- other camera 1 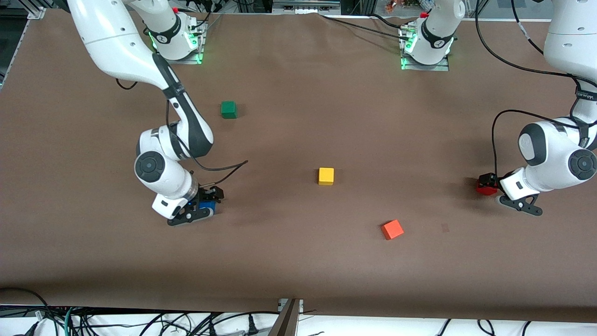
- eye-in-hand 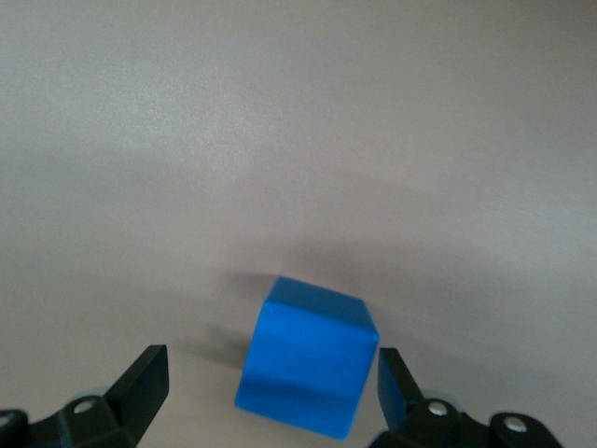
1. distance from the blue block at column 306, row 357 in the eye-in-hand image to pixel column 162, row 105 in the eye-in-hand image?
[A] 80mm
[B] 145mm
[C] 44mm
[B]
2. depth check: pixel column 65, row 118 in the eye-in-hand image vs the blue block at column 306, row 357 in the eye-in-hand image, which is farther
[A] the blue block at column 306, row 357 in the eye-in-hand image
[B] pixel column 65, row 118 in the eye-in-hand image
[B]
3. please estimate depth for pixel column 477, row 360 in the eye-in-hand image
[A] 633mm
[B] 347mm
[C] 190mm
[C]
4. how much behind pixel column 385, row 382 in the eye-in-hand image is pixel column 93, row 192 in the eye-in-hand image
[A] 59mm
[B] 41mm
[A]
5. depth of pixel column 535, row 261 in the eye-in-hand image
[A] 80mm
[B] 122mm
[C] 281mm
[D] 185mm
[D]
